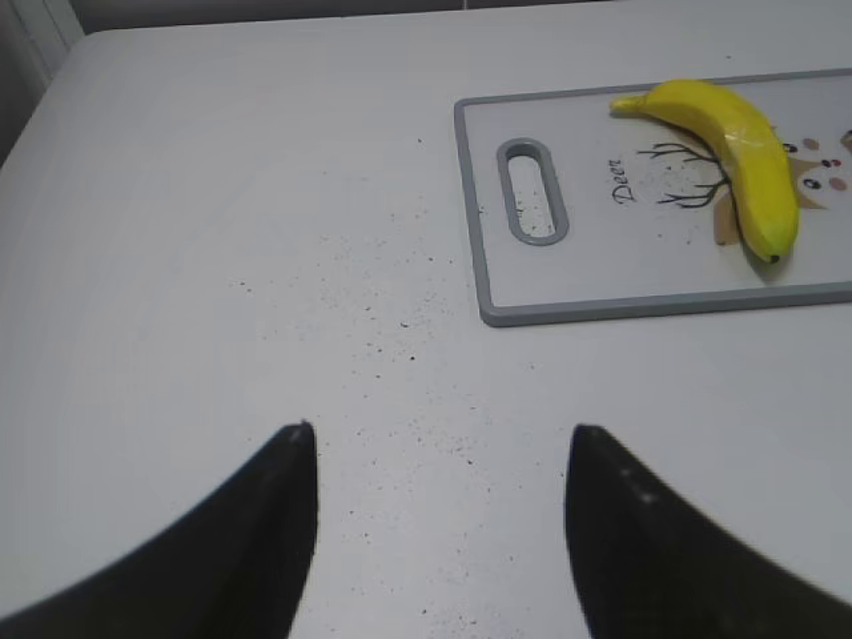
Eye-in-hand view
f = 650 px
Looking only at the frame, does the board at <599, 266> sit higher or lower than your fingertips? In the frame, the board at <599, 266> appears higher than the fingertips.
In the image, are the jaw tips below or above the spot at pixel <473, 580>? In the image, the jaw tips are above the spot at pixel <473, 580>.
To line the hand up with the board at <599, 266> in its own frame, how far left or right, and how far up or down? Move the gripper 10.6 cm to the right and 5.6 cm down.
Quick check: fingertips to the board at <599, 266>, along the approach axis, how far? Roughly 30.4 cm ahead of the tips.
